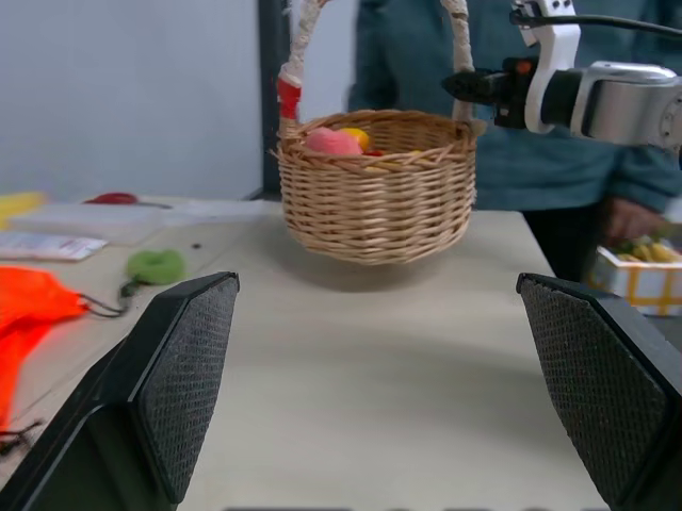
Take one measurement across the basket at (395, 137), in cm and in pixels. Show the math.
Actual span ≈ 18.8 cm
Opposite edges: (281, 125), (476, 146)
Span in pixels = sqrt((476 - 281)^2 + (146 - 125)^2) = 196 px
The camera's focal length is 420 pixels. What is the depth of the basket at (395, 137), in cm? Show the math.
Distance = focal length * actual span / span in pixels = 420 * 18.8 / 196 = 40.3 cm
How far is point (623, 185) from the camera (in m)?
0.692
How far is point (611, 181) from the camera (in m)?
0.705
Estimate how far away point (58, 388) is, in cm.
29.5
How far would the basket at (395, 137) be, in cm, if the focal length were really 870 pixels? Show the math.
Distance = focal length * actual span / span in pixels = 870 * 18.8 / 196 = 83.4 cm
